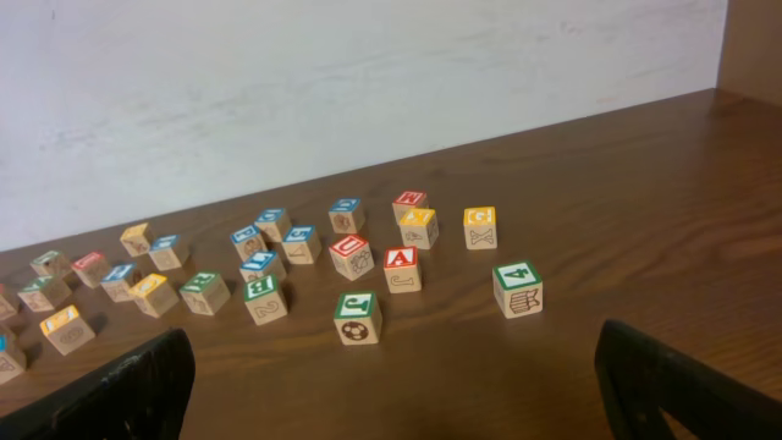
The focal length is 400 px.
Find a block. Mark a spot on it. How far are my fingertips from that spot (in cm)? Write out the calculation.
Where the fingertips would meet: pixel (386, 363), depth ≈ 9.5 cm
Block: pixel (517, 279), depth ≈ 30.5 cm
Forward = object depth - fingertip depth = 30.5 - 9.5 = 21.0 cm
Right of the fingertips ≈ 10.1 cm
Down from the fingertips ≈ 1.2 cm
Straight-line distance = sqrt(forward^2 + right^2 + down^2) = sqrt(21.0^2 + 10.1^2 + 1.2^2) = 23.3 cm
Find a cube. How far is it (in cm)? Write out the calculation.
Position in the image: (264, 300)
Edge pixels: (257, 280), (272, 320)
Span in pixels = sqrt((272 - 257)^2 + (320 - 280)^2) = 43 px
Real span ≈ 3.9 cm
Distance from the camera = focal length * real span / span in pixels = 400 * 3.9 / 43 = 36.3 cm
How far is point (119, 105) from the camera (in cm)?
55.0
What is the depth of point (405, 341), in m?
0.314
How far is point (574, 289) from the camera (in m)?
0.324
